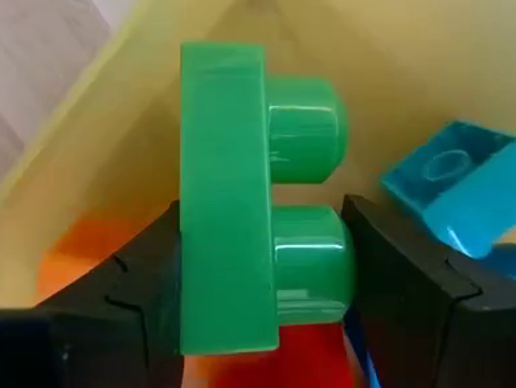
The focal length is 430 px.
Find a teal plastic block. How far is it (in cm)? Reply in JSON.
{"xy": [470, 183], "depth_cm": 10.8}
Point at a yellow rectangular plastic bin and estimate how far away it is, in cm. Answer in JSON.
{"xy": [369, 20], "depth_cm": 13.1}
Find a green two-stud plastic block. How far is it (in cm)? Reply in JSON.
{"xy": [250, 249], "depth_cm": 8.5}
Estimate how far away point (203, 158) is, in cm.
8.8
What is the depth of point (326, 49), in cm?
13.2
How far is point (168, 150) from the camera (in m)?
0.138
